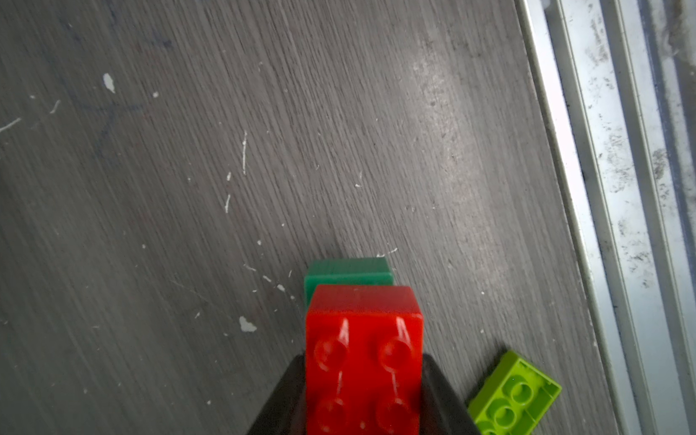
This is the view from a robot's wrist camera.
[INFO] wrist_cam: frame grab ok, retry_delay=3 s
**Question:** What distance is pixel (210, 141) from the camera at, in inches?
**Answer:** ~5.9 inches

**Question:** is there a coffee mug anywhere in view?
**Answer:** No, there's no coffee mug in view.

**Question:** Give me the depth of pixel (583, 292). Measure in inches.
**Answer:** ~6.4 inches

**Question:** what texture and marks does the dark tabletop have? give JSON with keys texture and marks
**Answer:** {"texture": "streaky wood grain", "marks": "white scratches and specks"}

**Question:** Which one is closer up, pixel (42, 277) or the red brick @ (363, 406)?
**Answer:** The red brick @ (363, 406)

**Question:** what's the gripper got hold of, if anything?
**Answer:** a red toy brick

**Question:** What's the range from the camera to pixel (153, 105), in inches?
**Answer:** ~5.8 inches

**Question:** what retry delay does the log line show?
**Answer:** The retry delay is 3 s.

